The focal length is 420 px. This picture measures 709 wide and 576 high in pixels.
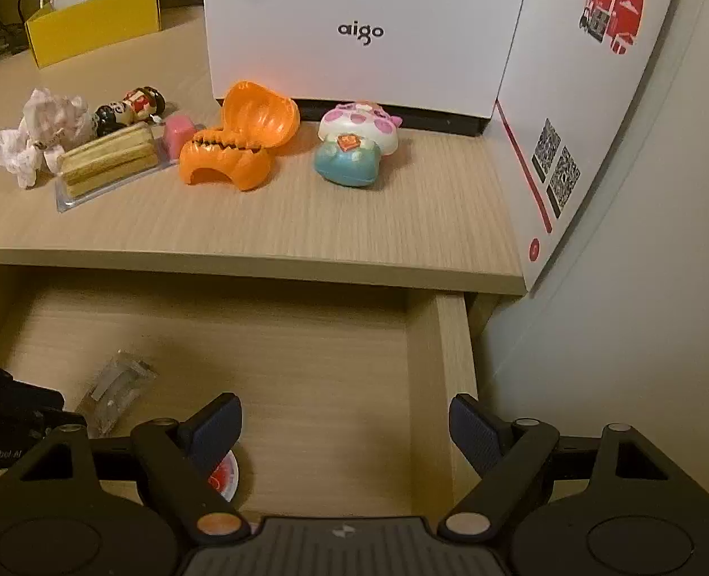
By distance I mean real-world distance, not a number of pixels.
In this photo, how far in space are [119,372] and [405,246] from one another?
230 mm

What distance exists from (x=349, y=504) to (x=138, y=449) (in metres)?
0.207

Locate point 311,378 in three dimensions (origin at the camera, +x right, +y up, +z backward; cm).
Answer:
(-3.1, -6.6, -30.0)

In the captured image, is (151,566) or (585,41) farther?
(585,41)

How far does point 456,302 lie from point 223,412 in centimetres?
19.5

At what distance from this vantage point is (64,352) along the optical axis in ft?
0.938

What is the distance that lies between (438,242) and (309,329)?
125mm

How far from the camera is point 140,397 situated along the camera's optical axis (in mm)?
274

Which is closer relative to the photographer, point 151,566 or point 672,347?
point 151,566

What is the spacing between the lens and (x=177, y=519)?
0.054 meters

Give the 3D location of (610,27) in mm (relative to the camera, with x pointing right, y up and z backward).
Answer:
(128, 129, -147)

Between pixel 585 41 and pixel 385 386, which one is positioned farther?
pixel 385 386

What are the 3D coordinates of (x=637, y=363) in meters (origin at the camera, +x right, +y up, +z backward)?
(0.126, -0.033, -0.152)

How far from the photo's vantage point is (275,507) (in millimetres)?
238

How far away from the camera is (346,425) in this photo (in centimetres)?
28.1

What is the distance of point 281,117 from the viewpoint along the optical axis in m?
0.286

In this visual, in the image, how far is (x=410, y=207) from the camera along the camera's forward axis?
0.905ft

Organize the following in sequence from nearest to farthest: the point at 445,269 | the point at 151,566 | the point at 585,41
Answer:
the point at 151,566 < the point at 585,41 < the point at 445,269

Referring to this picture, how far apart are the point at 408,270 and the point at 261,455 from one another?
0.155 meters

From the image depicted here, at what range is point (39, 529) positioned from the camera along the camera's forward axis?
0.041 m

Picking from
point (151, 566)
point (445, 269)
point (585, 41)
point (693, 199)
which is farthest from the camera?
point (445, 269)

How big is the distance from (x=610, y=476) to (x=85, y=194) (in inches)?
12.78

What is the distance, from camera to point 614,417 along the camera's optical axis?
0.162 meters
